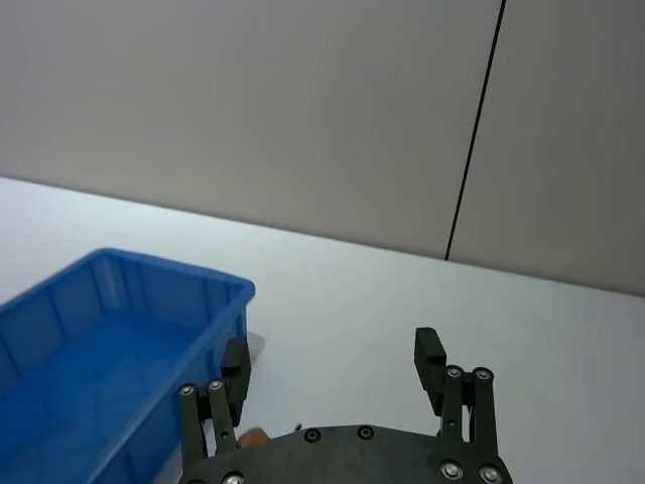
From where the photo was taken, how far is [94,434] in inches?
11.75

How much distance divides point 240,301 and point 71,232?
38.4cm

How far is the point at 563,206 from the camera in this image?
479 mm

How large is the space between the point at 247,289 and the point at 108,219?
38.2 centimetres

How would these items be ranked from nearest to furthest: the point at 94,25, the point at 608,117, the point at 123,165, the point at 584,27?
the point at 584,27 → the point at 608,117 → the point at 94,25 → the point at 123,165

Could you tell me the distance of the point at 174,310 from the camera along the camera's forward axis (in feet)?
1.31

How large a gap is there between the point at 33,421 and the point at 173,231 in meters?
0.33

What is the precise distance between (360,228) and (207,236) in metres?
0.23

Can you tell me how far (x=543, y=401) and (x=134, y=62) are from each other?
64.8 cm

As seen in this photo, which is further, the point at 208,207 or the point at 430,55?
the point at 208,207

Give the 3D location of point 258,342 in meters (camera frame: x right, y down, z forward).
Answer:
(-0.062, 0.100, 0.397)

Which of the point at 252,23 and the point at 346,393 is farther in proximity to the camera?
the point at 252,23

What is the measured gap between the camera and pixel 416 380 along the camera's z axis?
1.189 feet

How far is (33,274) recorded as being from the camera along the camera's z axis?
19.18 inches

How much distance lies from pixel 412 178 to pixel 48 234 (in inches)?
20.54

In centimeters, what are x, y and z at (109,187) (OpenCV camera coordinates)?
(-36.6, -9.6, 68.2)

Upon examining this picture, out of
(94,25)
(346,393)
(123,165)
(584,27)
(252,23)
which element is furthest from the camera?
(123,165)

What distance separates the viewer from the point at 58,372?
34.4 cm

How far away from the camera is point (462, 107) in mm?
467

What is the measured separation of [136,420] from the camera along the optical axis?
0.766ft

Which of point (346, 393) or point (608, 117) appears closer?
point (346, 393)

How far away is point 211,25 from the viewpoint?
0.51 metres

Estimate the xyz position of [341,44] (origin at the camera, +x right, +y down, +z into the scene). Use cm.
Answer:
(2.5, -23.9, 47.7)
